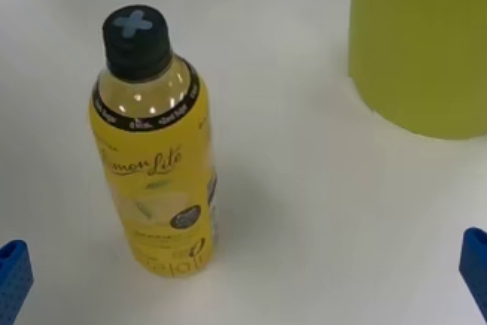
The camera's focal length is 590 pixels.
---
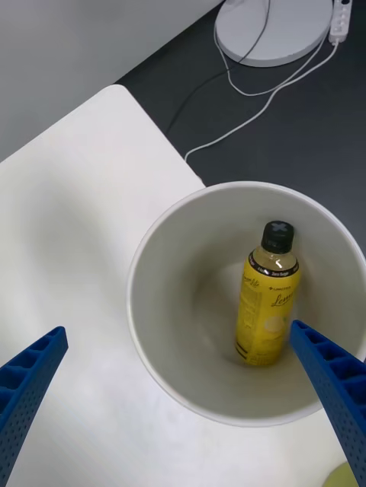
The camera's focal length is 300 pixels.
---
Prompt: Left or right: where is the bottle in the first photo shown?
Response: left

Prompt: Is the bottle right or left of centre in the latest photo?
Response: right

